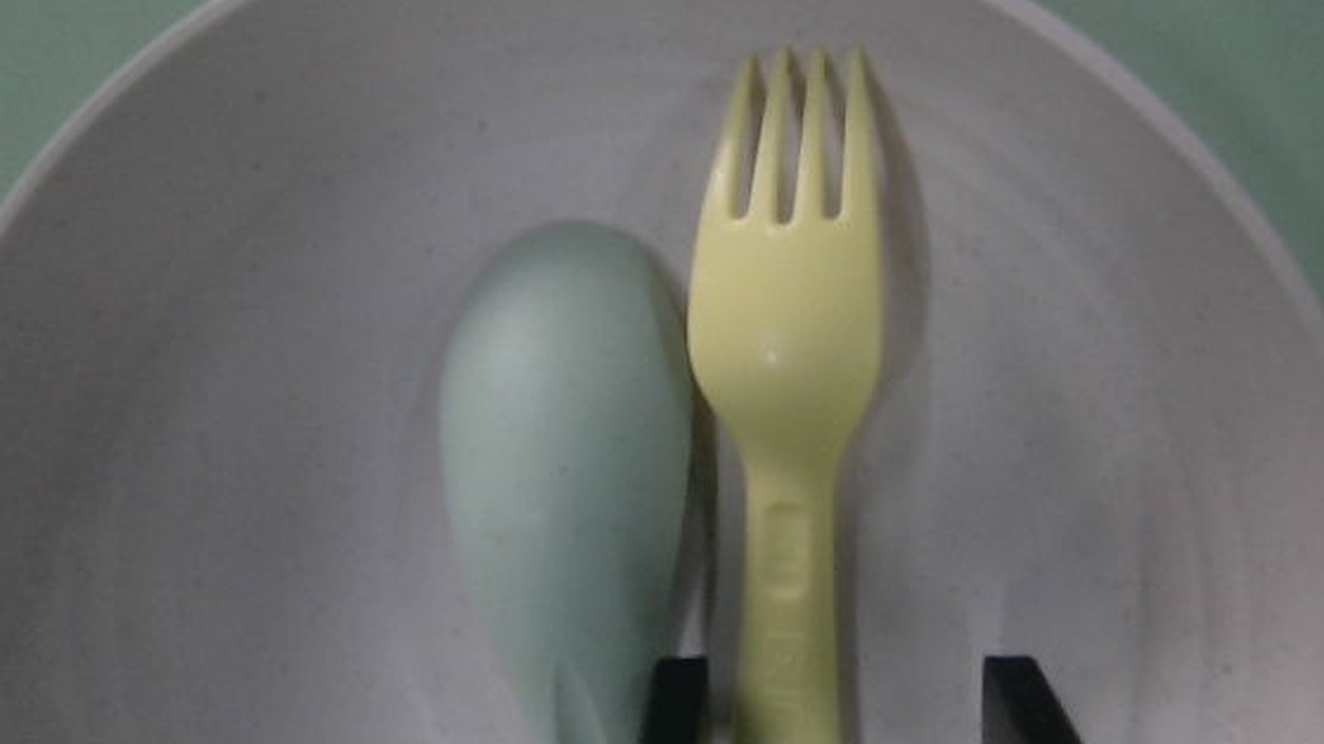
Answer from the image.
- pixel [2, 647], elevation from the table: 1.7 cm
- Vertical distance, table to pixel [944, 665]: 0.0 cm
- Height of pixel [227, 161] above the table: 1.7 cm
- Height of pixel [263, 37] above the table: 2.5 cm
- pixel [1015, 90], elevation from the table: 2.1 cm
